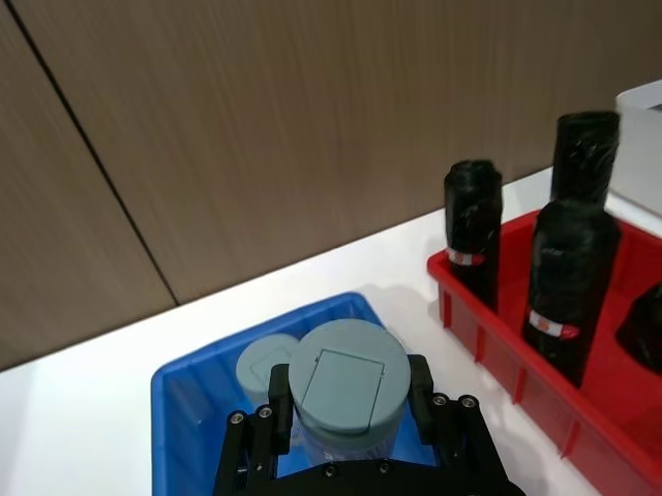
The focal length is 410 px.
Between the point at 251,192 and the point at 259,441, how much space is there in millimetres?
334

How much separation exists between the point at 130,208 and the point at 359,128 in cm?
25.8

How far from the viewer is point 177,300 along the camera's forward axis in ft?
1.59

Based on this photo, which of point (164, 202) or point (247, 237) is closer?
point (164, 202)

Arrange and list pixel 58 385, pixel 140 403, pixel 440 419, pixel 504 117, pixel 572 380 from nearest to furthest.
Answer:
1. pixel 440 419
2. pixel 572 380
3. pixel 140 403
4. pixel 58 385
5. pixel 504 117

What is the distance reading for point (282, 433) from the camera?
15.5 centimetres

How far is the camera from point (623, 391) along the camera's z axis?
0.30m

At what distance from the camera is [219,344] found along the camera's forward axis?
0.32m

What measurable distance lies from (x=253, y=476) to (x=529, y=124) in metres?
0.56

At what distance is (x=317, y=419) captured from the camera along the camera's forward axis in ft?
0.52

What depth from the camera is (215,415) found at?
0.34 metres

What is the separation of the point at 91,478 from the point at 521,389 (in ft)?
1.13

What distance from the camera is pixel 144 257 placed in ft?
1.45

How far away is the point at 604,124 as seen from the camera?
31.5 cm

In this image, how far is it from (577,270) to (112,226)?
0.41 meters

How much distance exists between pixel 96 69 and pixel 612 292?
0.51 metres

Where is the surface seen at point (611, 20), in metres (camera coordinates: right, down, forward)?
(0.354, -0.282, 0.512)

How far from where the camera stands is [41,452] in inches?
13.87

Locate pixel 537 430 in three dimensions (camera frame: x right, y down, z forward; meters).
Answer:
(0.149, 0.137, 0.295)

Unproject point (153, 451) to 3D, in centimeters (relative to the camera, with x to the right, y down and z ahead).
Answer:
(-11.2, 13.0, 25.2)

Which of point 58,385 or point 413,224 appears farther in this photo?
point 413,224

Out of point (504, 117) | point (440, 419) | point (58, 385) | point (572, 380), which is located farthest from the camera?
point (504, 117)

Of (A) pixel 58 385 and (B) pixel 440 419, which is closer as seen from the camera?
(B) pixel 440 419
